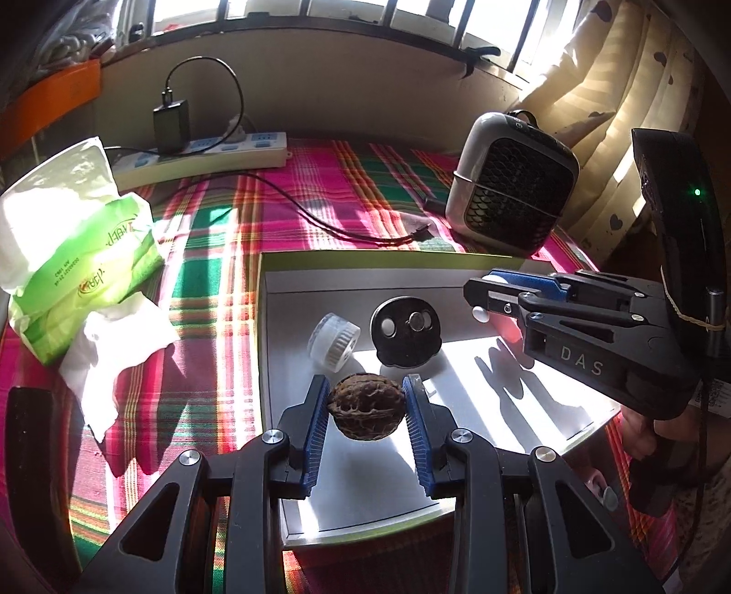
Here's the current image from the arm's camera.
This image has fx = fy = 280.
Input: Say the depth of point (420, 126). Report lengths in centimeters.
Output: The depth is 44.9 centimeters.
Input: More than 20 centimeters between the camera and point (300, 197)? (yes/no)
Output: yes
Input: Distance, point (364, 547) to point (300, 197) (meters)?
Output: Roughly 0.284 meters.
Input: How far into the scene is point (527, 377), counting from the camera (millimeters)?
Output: I'd say 175 millimeters.
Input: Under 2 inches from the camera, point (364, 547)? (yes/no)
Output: no
